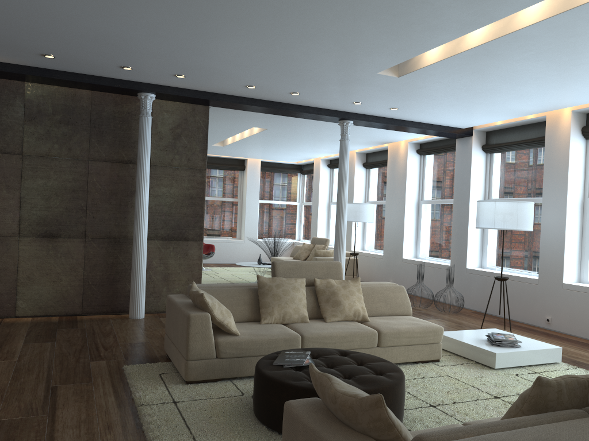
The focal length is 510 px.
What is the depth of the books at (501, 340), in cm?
527.0
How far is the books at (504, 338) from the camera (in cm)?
526.5
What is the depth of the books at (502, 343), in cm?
527.1
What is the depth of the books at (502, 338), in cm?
527.0
